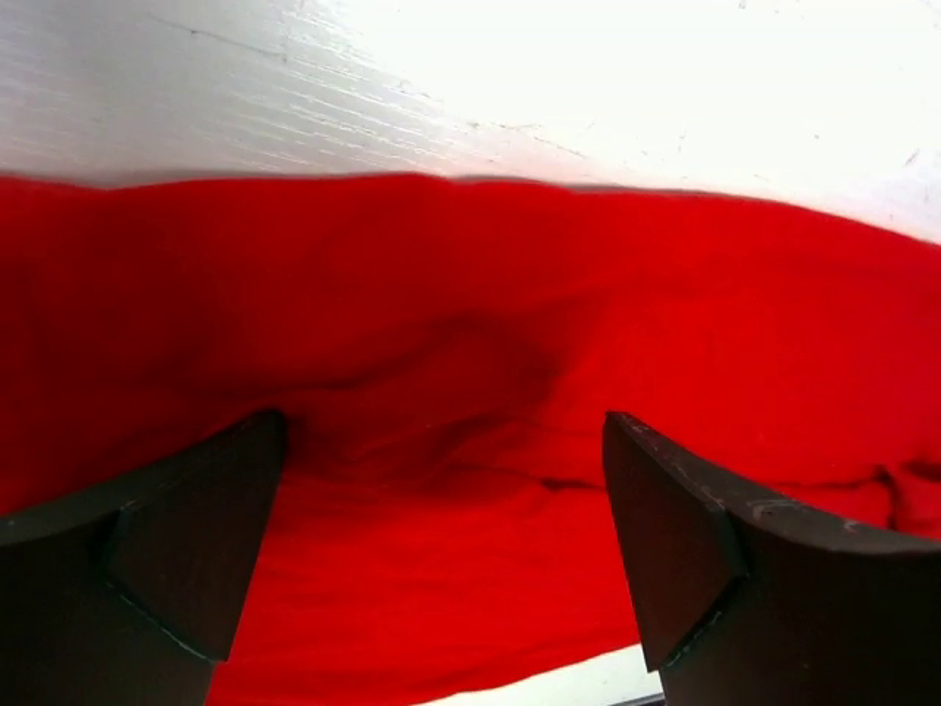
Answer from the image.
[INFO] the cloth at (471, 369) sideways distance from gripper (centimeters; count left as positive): -0.8
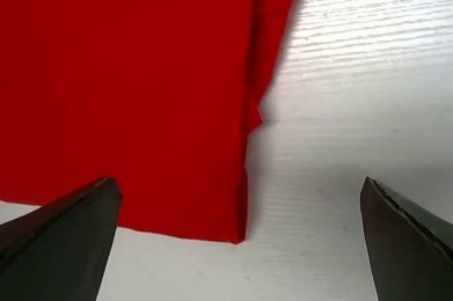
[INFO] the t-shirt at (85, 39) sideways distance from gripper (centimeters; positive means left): +10.6
